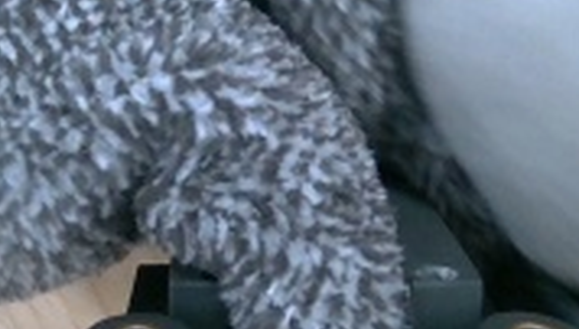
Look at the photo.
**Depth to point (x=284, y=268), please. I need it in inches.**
Roughly 2.9 inches.

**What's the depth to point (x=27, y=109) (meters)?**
About 0.079 meters from the camera.

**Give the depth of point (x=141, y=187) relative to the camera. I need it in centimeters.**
I'd say 8.4 centimeters.

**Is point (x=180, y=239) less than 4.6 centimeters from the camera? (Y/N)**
N.

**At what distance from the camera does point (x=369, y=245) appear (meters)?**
The camera is 0.076 meters from point (x=369, y=245).

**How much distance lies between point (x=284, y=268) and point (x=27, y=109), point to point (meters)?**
Roughly 0.035 meters in a straight line.

